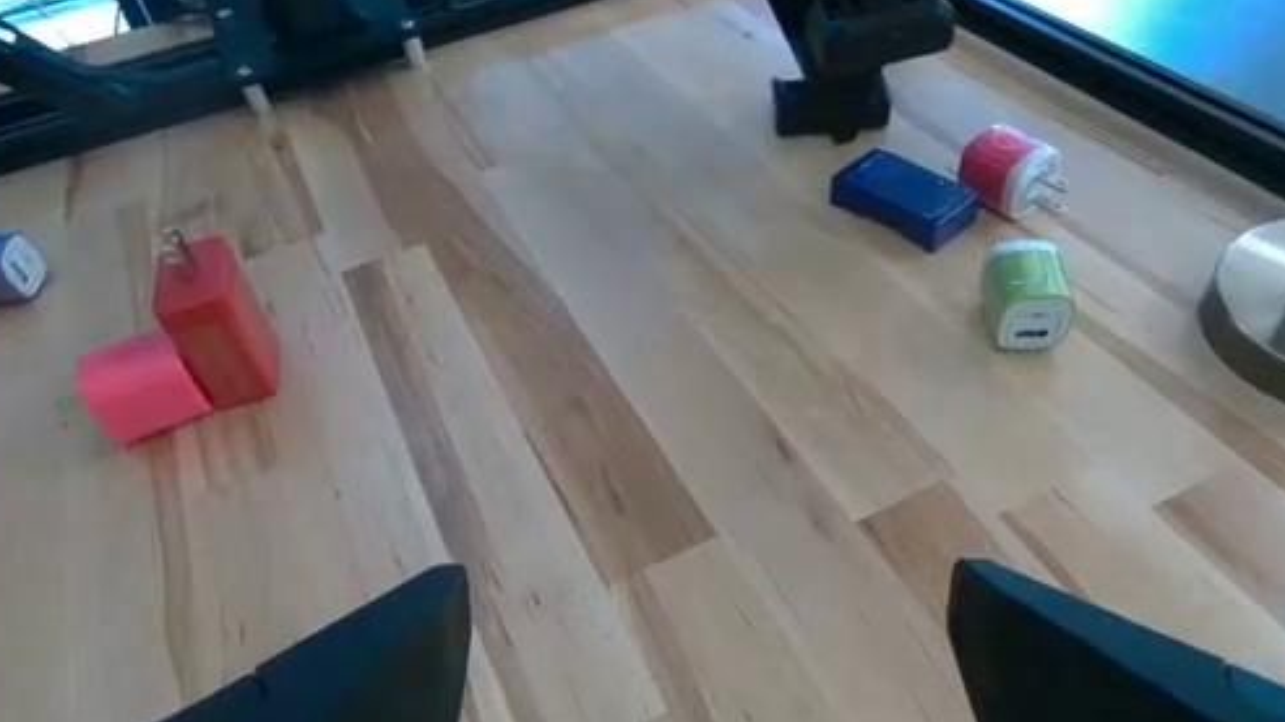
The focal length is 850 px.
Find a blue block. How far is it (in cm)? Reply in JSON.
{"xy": [882, 188], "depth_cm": 39.6}
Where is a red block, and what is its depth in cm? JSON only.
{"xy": [209, 314], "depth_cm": 33.0}
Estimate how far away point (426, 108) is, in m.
0.523
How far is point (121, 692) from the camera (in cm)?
27.8
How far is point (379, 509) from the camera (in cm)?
31.9
